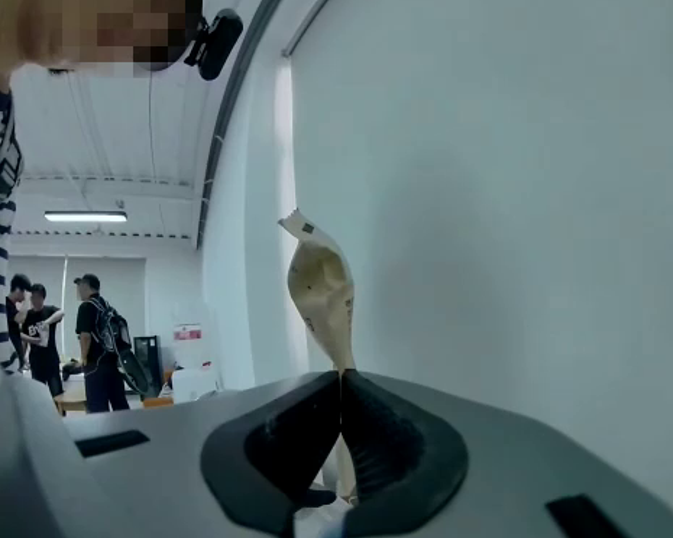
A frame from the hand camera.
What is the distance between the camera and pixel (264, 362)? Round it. ~0.56 m
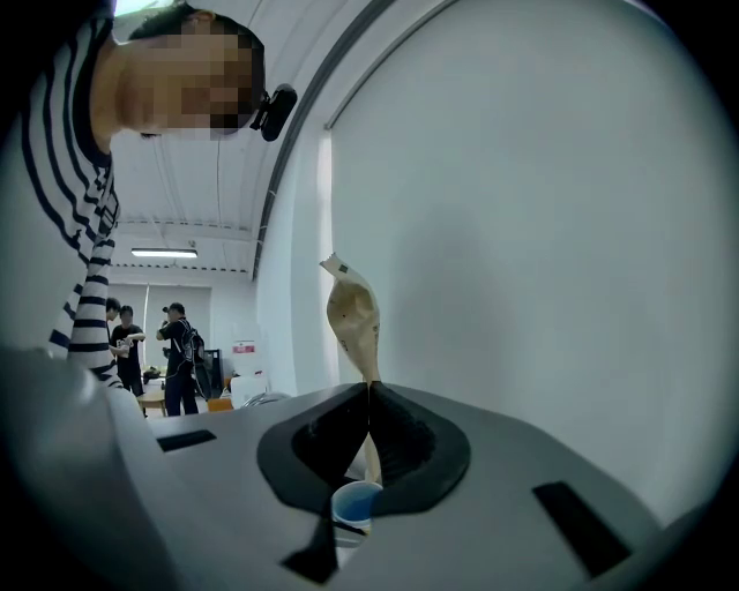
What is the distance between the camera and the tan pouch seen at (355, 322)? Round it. ~0.09 m
